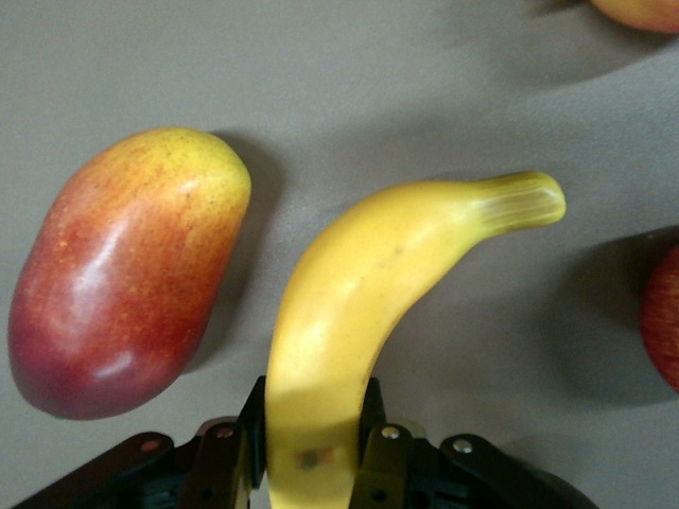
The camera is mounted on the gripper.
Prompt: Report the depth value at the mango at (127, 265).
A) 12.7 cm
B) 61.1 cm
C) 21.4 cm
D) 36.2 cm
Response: A

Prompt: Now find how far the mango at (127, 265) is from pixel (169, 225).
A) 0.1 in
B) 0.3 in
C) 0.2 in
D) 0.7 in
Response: D

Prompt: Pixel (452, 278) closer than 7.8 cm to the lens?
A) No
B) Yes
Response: A

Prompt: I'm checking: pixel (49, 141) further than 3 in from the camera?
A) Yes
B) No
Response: A

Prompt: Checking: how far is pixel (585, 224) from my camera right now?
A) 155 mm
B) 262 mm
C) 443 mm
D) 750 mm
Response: A

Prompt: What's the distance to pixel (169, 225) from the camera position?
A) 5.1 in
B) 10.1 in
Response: A

